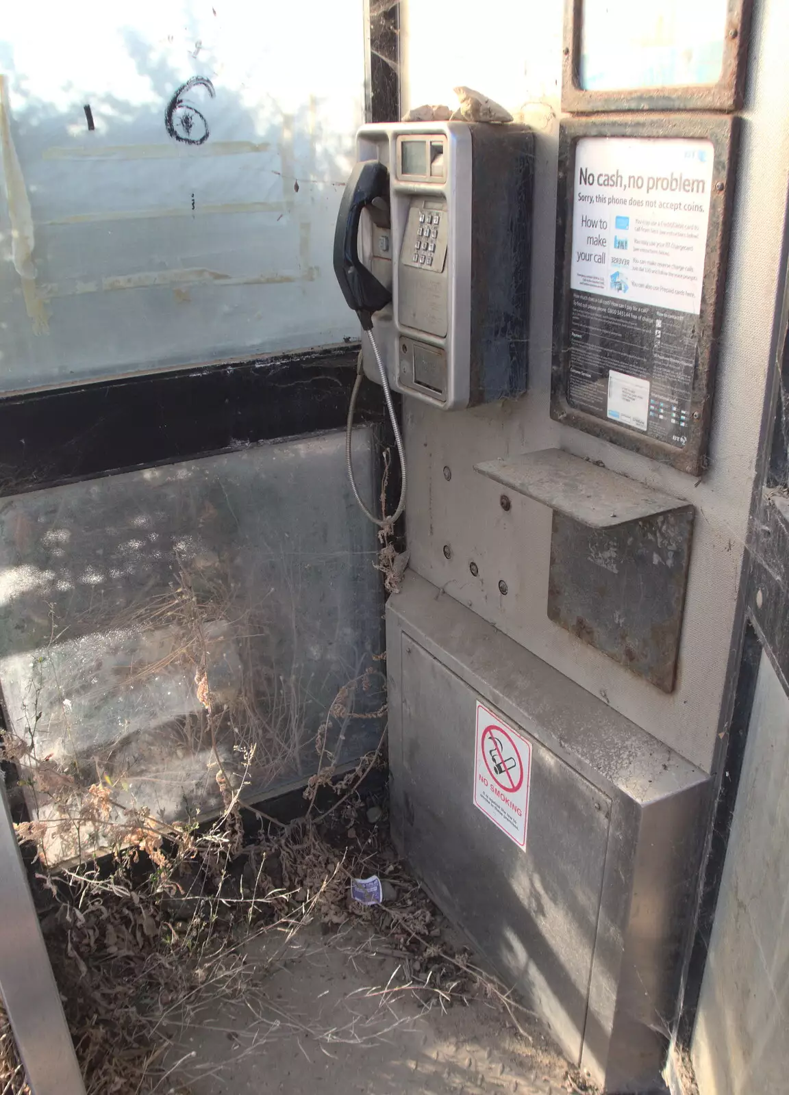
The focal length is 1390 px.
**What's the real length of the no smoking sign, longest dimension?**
0.20 m.

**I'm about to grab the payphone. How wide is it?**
I'd put it at 0.23 m.

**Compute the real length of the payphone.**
Probably 0.47 m.

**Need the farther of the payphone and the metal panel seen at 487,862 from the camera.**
It's the metal panel.

